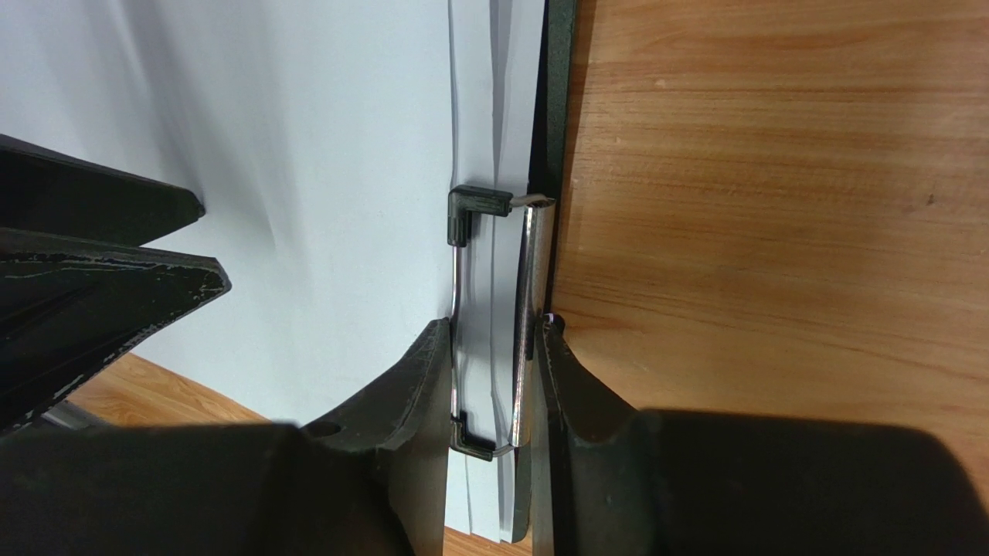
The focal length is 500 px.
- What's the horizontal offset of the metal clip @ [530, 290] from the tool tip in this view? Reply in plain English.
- 13 millimetres to the right to line up with the metal clip @ [530, 290].
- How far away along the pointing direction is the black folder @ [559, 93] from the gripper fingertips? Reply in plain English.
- Something like 28 millimetres.
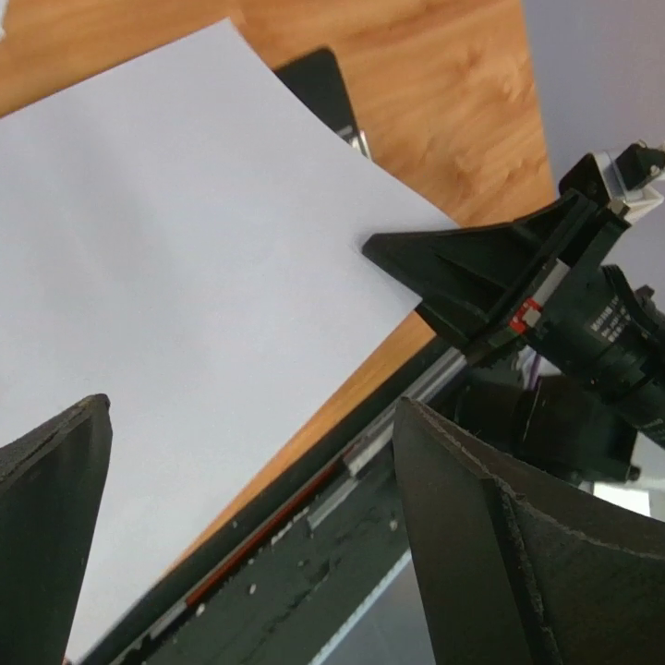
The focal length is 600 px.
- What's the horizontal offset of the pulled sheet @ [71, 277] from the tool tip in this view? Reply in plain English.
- 101 millimetres to the left to line up with the pulled sheet @ [71, 277].
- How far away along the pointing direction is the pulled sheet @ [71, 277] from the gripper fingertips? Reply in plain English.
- Something like 156 millimetres.
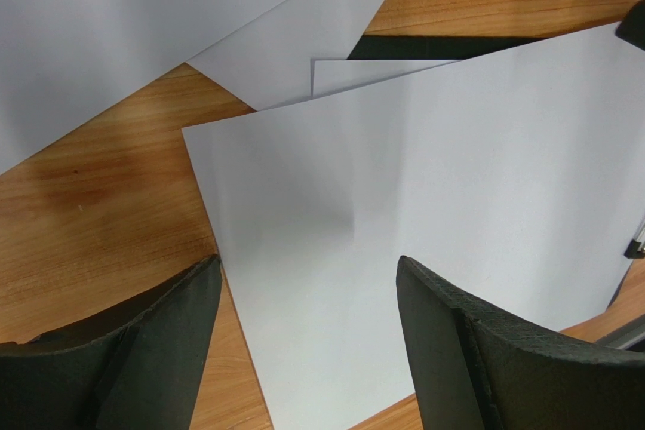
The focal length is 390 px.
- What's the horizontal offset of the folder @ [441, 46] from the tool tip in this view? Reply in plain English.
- 53 millimetres to the right to line up with the folder @ [441, 46].
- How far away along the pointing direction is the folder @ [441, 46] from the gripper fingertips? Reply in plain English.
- Something like 69 millimetres.
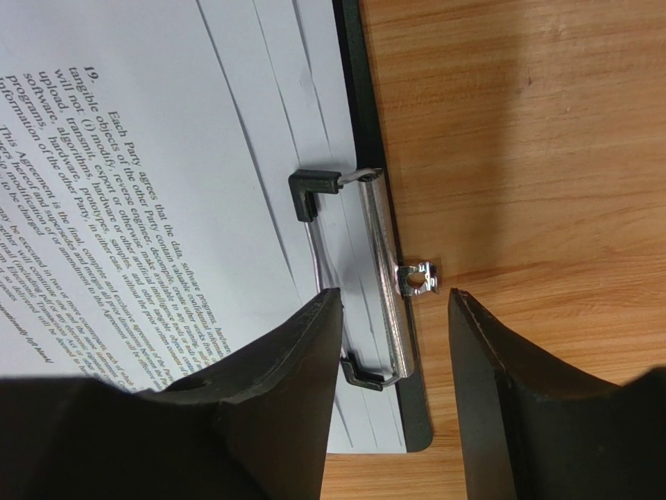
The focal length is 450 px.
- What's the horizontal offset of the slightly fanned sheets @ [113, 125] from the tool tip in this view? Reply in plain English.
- 83 millimetres to the left to line up with the slightly fanned sheets @ [113, 125].
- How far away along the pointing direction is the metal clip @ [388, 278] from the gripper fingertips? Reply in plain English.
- Something like 8 millimetres.
